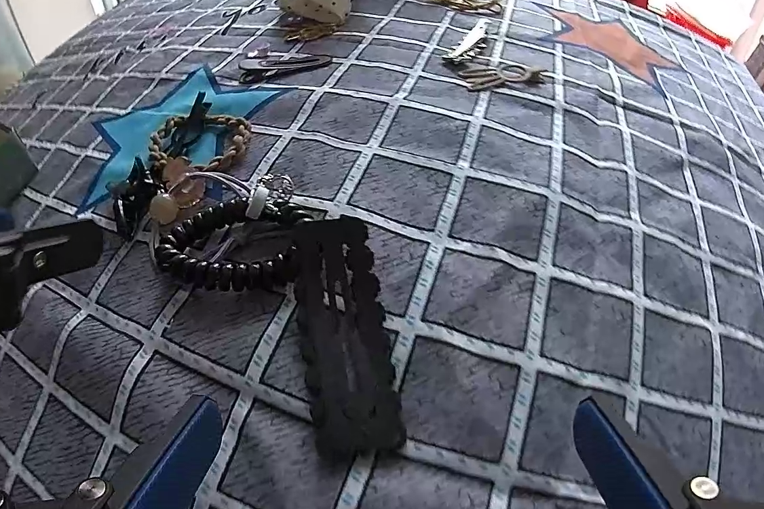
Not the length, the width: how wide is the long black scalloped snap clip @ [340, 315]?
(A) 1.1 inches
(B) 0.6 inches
(A) 1.1 inches
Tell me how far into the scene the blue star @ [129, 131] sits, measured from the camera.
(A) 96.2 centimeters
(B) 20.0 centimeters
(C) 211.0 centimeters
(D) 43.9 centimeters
(B) 20.0 centimeters
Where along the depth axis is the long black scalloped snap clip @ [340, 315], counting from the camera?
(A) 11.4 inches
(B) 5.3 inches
(B) 5.3 inches
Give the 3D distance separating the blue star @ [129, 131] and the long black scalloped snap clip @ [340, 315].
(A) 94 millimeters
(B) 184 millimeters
(B) 184 millimeters
